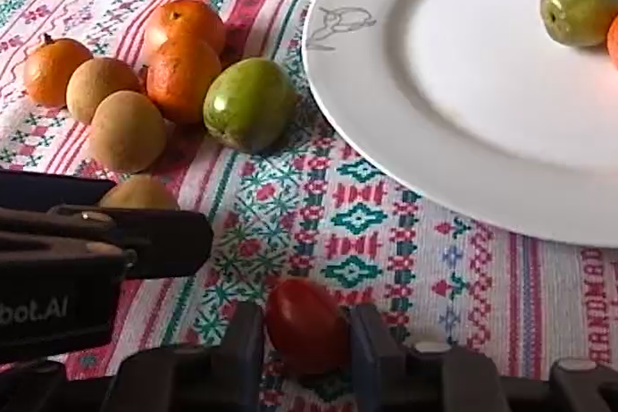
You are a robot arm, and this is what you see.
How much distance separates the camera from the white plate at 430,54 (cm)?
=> I'd estimate 24.2 centimetres.
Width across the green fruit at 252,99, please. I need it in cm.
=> About 2.8 centimetres across.
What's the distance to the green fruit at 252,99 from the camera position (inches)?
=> Estimated at 8.5 inches.
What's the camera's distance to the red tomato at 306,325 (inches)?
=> Approximately 5.7 inches.
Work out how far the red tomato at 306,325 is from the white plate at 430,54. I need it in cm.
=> That's roughly 13.2 centimetres.
